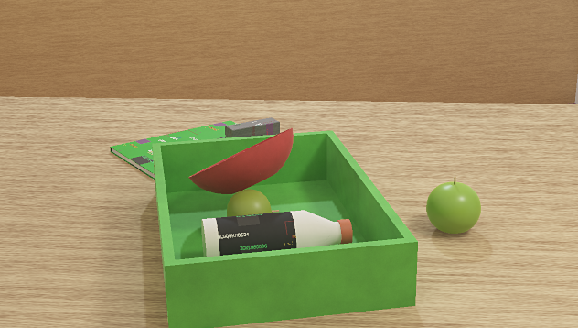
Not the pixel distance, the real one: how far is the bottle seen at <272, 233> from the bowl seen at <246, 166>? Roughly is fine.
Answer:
100mm.
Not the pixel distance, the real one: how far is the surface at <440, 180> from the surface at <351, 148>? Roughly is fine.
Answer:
187mm.
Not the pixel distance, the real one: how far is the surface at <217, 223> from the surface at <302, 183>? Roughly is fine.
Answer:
290mm.
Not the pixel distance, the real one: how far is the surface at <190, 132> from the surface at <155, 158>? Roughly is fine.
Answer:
315mm.
